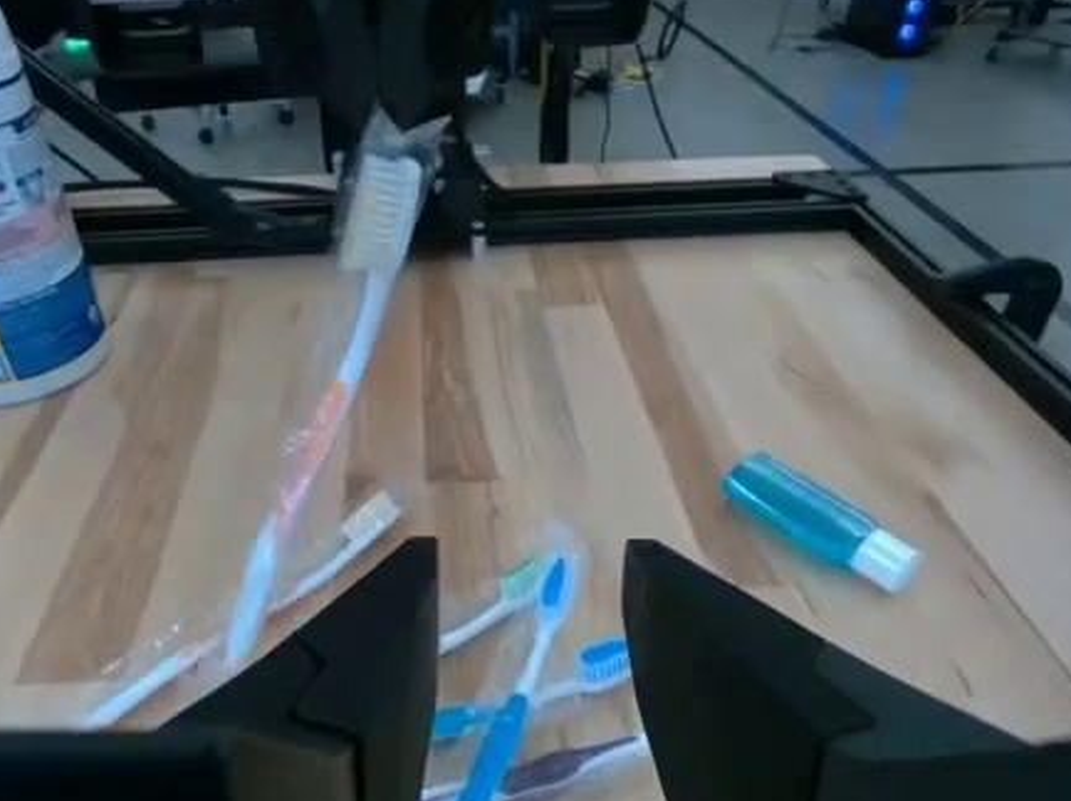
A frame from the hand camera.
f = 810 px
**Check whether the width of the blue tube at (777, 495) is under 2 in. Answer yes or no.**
yes

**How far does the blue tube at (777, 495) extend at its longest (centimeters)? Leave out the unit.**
9.1

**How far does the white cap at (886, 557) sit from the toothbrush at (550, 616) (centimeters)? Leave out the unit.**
15.7

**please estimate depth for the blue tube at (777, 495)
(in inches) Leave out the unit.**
15.4

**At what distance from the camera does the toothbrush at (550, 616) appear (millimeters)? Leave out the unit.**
330

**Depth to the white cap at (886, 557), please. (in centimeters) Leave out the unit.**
35.7

